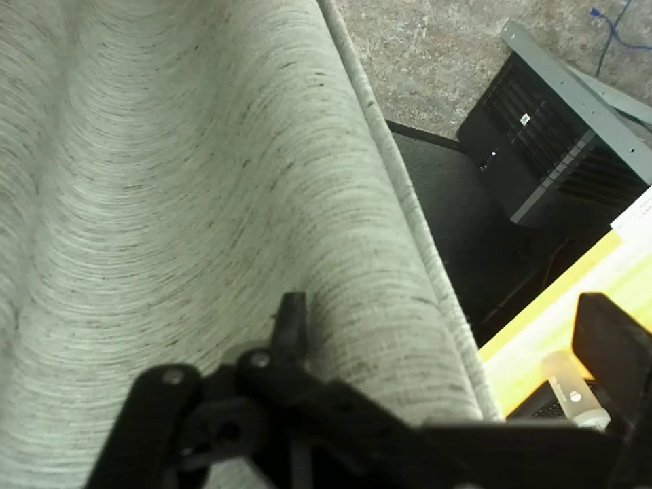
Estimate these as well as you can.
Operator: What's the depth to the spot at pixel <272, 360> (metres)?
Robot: 0.117
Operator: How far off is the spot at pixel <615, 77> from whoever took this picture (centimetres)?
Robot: 166.0
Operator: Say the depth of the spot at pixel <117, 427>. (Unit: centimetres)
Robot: 9.5
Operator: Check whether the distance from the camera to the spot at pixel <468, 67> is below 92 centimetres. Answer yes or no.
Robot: no
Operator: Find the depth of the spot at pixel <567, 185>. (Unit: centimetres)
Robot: 130.9
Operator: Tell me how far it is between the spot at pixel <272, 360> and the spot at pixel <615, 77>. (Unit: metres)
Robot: 1.929
